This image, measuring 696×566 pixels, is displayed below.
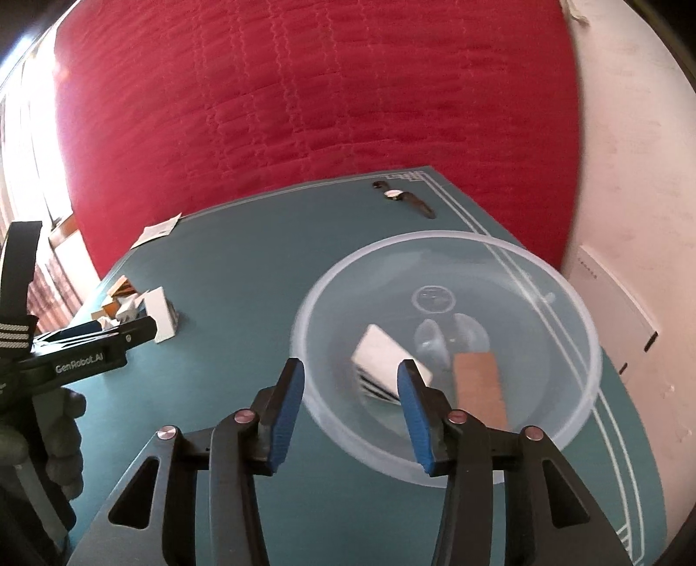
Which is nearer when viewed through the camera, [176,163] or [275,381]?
[275,381]

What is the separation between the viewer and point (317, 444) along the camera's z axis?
15.0 cm

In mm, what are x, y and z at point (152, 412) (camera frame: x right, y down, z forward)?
(-173, 103, 174)

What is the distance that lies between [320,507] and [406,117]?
653 mm

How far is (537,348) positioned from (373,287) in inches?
6.12

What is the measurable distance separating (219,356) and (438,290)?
8.21 inches

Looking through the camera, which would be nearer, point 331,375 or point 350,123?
point 331,375

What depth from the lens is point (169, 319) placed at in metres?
0.25

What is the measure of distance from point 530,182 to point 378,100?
0.45 metres

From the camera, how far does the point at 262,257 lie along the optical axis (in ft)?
1.13

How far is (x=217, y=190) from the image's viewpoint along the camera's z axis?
23.06 inches

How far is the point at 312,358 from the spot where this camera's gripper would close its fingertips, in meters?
0.05

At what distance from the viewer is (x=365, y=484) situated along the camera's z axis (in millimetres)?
127

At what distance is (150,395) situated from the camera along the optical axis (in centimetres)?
18.9

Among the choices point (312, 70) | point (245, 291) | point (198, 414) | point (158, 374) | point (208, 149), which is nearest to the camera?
point (198, 414)

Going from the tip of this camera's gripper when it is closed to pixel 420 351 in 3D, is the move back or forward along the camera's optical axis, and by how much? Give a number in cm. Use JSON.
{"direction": "forward", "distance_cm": 6.4}

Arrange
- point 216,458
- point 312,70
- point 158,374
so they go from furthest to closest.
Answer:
point 312,70, point 158,374, point 216,458

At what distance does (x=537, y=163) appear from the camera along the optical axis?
51.9cm

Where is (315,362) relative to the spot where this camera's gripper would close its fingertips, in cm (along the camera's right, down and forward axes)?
(-2.3, 0.7, 4.2)

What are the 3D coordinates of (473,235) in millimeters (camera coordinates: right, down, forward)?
(123, -60, 241)

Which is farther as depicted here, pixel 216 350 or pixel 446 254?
pixel 446 254

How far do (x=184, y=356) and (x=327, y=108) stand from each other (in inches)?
21.57

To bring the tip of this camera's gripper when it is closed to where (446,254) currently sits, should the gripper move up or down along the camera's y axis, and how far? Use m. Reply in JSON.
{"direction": "up", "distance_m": 0.078}

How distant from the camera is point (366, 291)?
24.3cm

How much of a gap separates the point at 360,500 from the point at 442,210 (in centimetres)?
37.5

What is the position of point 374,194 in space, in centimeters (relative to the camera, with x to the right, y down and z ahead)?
(4.5, -18.1, 45.5)

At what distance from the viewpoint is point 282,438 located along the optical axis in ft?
0.25
